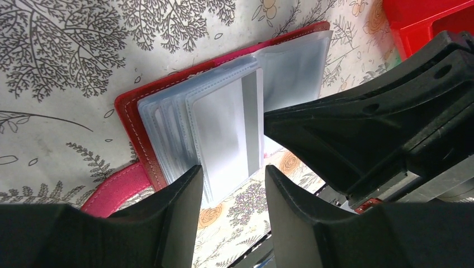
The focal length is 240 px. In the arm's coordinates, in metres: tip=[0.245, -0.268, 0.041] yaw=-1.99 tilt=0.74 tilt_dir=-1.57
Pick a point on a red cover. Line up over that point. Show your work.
Red cover: at (127, 100)
Spot straight below the gripper: (223, 158)
Gap right in the image ~ -0.044 m
Gap up in the image ~ 0.048 m
Image right, in the arm's axes = (cos(yaw), sin(yaw)) = (cos(-1.99), sin(-1.99)) = (-0.407, -0.913)
Image up, in the arm's axes = (-sin(yaw), cos(yaw)) = (0.913, -0.407)
Move = gap right * image right + gap up * image up = -0.044 * (-0.407, -0.913) + 0.048 * (0.913, -0.407) = (0.062, 0.021) m
Target = tip + move = (0.245, -0.268) + (0.062, 0.021) = (0.307, -0.247) m
Length of the move = sqrt(0.062**2 + 0.021**2) = 0.065 m
Already lined up (within 0.02 m)? 0.065 >= 0.02, so no
